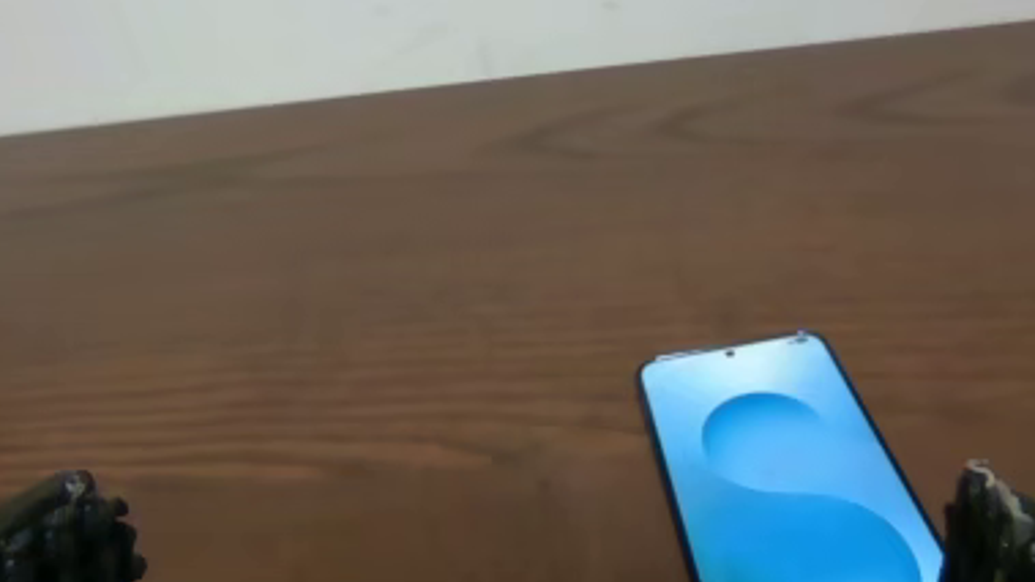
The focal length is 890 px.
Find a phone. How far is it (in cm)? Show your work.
Pixel: (812, 542)
Edges: (688, 566), (917, 501)
Apparent size = √((917 − 688)² + (566 − 501)²) = 238 px
Real size ≈ 7.4 cm
Depth = focal length × real size ÷ apparent size = 890 × 7.4 ÷ 238 = 27.7 cm
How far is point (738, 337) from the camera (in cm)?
35.9
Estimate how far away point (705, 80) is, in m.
0.57
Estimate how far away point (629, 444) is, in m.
0.32
